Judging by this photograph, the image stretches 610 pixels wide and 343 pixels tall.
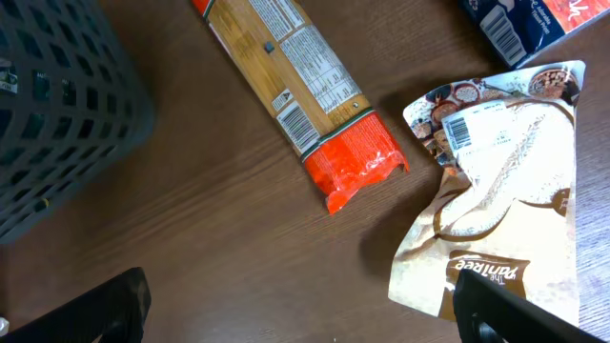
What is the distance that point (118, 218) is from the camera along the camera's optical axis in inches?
15.07

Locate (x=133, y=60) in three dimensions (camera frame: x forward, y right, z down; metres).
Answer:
(0.368, -0.202, -0.133)

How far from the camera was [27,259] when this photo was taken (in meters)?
0.421

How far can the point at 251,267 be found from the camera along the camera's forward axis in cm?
34.3

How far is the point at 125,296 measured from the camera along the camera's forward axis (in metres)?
0.082

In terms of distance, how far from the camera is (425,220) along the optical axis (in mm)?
272

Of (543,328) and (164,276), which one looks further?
(164,276)

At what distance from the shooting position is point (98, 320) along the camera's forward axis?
0.072 m

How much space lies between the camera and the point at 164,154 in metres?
0.363

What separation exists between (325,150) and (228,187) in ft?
0.415

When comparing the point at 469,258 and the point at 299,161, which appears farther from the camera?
the point at 299,161

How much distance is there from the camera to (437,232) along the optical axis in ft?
0.889

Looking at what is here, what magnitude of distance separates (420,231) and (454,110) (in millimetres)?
107

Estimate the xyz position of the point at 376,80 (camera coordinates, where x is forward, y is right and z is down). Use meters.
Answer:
(0.303, 0.073, -0.089)

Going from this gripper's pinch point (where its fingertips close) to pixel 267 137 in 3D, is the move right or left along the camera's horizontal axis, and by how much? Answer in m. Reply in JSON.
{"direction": "left", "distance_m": 0.037}

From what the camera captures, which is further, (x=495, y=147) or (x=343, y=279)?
(x=343, y=279)

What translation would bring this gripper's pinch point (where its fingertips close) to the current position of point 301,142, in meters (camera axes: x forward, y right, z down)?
(0.198, 0.000, -0.062)

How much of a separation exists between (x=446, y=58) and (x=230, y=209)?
0.268 metres

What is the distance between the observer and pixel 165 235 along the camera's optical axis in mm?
368

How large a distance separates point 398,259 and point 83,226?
388 millimetres

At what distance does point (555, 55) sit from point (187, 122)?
0.365 meters

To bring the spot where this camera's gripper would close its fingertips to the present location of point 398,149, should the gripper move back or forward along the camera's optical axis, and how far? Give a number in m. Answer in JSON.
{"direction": "forward", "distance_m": 0.185}

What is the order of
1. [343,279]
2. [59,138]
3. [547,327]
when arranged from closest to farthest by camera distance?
[547,327], [59,138], [343,279]

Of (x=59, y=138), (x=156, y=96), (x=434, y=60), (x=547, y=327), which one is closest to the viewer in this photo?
(x=547, y=327)

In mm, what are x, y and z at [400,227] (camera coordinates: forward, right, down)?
(303, 97, 55)

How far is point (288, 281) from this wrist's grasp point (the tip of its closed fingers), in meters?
0.254

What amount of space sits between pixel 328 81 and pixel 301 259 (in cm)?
18.4
